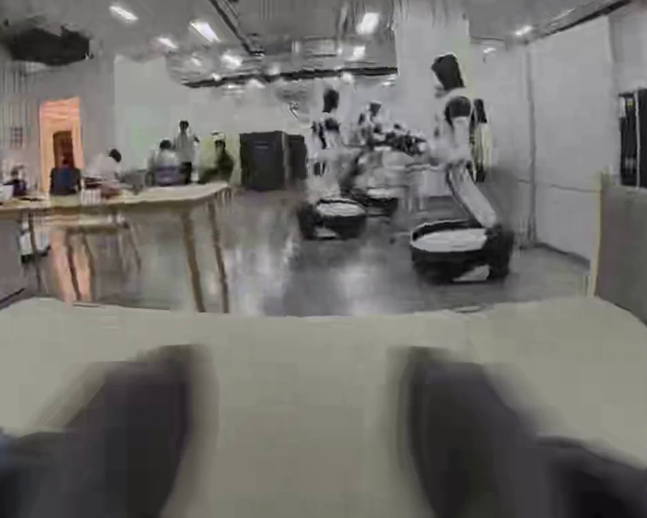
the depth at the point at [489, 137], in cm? 338.4 cm
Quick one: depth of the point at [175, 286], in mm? 2791 mm
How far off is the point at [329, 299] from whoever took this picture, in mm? 2497 mm
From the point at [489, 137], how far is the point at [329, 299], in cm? 229.4 cm
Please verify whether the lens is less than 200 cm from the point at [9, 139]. no
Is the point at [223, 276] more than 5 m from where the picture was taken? no
